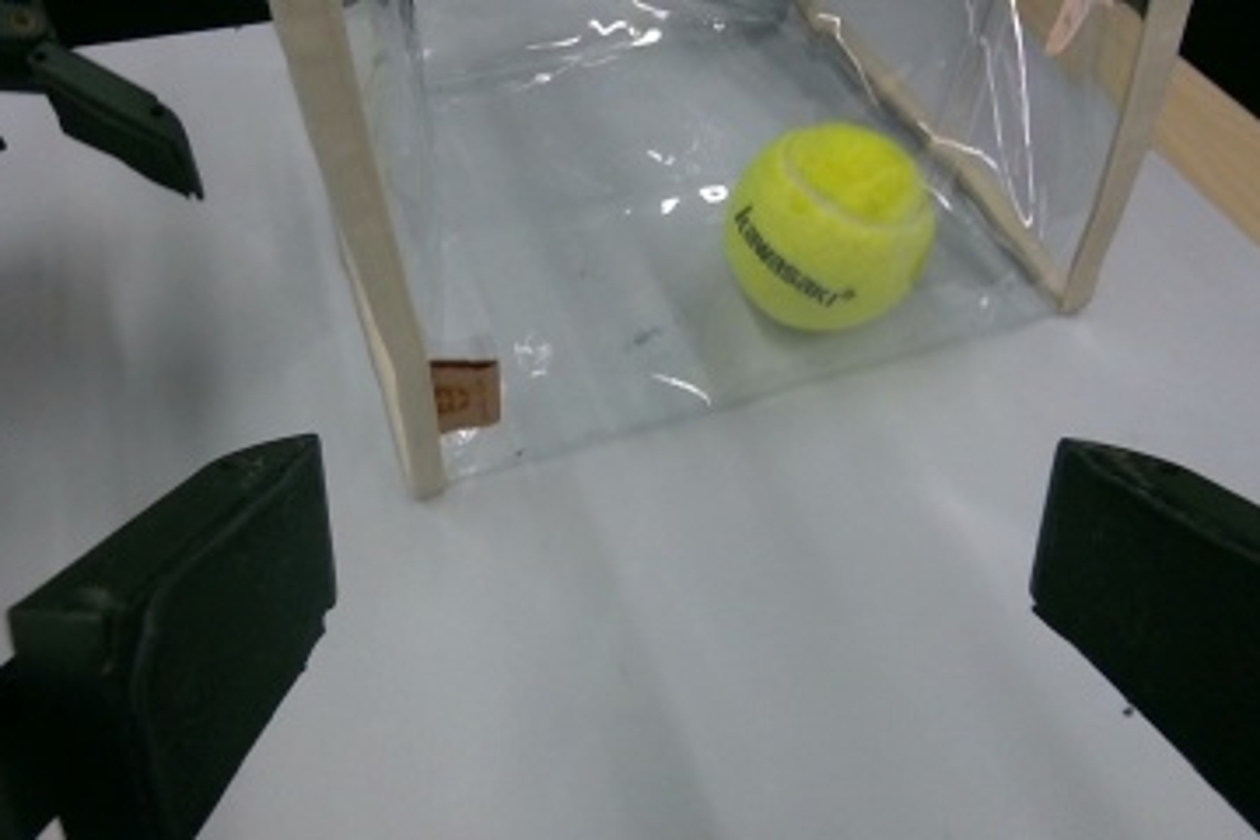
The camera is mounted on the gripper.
If this image had been mistakenly mirrored left-to-right, on which side of the small tag at pixel 467,379 would the tennis ball appear, left or right?
Options: right | left
=> left
In standard pixel coordinates, does the small tag at pixel 467,379 have a smaller x-coordinate than the tennis ball?
Options: yes | no
=> yes
